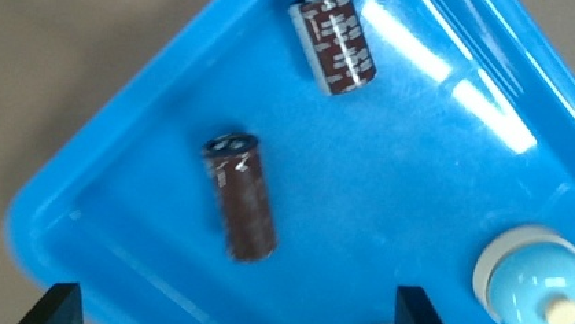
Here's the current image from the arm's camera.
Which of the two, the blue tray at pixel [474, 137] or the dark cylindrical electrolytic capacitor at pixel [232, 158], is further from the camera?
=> blue tray
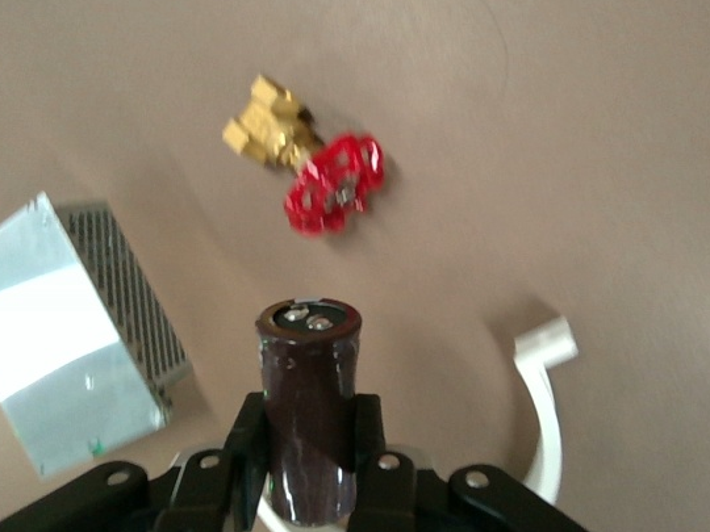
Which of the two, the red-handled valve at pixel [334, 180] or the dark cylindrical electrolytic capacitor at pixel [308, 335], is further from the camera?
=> red-handled valve
